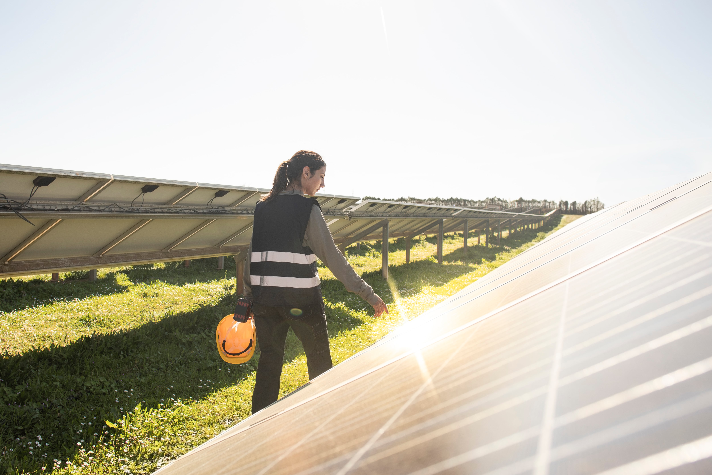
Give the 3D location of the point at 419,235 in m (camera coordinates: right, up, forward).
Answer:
(3.29, 0.11, 18.83)

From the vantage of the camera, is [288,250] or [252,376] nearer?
[288,250]

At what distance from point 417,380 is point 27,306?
29.9 ft

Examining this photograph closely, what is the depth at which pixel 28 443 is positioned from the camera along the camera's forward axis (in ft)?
10.1

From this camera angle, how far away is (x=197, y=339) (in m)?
5.71

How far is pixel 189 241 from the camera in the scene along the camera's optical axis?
771 centimetres

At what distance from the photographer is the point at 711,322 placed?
639 mm

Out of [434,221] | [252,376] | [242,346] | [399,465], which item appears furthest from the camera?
[434,221]

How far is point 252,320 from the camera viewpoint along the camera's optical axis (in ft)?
10.2

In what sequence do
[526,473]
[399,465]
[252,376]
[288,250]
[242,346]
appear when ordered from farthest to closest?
[252,376] > [242,346] > [288,250] > [399,465] > [526,473]

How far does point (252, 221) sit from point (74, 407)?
17.0ft

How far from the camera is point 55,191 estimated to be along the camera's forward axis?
4.95m

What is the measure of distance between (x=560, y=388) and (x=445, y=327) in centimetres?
144

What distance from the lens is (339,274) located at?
8.38 ft

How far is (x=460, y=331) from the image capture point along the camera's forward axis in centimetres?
168

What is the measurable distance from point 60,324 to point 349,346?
499 centimetres

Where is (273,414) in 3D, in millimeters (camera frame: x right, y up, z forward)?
(-401, -859, 1749)

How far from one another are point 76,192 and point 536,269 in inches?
239

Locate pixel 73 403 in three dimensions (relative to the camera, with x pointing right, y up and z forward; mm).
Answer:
(-2953, -1730, 3771)

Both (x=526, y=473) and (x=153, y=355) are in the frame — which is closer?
(x=526, y=473)

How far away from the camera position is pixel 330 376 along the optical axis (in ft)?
7.00

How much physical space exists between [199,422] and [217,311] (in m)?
3.71

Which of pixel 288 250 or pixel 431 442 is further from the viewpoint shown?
pixel 288 250
